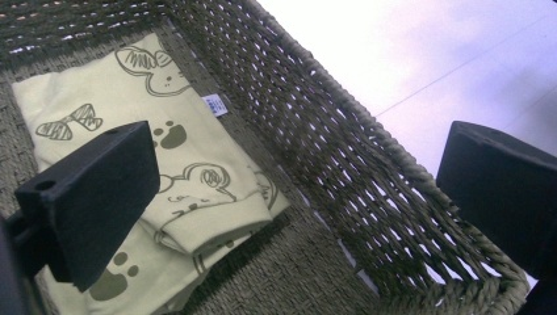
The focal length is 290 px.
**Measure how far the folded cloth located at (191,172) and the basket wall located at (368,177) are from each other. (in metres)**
Approximately 0.121 m.

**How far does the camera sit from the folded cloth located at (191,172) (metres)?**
Approximately 0.204 m.

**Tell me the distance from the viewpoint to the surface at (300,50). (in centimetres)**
Approximately 16.7 cm.

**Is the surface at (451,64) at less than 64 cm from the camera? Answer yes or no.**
Yes.

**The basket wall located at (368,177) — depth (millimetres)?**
Approximately 166 mm.

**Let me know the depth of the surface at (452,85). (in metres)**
Approximately 0.350 m.

